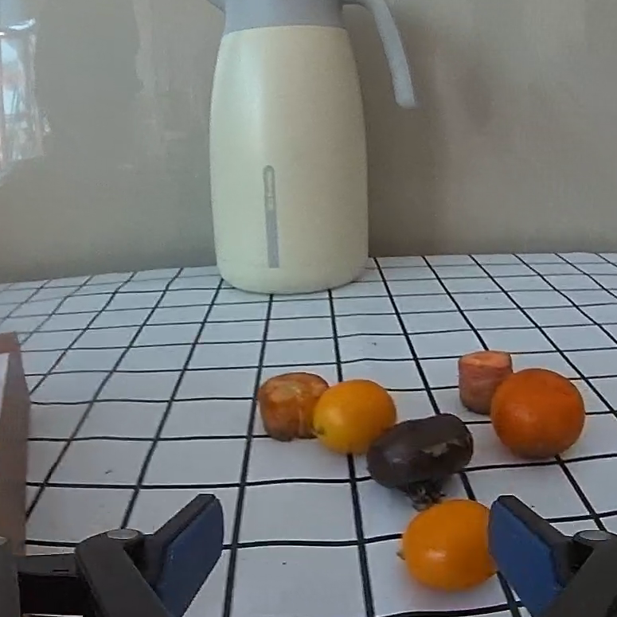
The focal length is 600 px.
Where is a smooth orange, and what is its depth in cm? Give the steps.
Location: (447, 536)
Opposite edges: (440, 501), (452, 591)
Apparent span = √((452 − 440)² + (591 − 501)²) = 91 px
True span ≈ 2.9 cm
Distance = focal length × true span / apparent span = 600 × 2.9 / 91 = 19.1 cm
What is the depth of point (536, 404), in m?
0.246
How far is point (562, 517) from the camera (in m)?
0.221
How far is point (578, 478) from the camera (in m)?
0.243
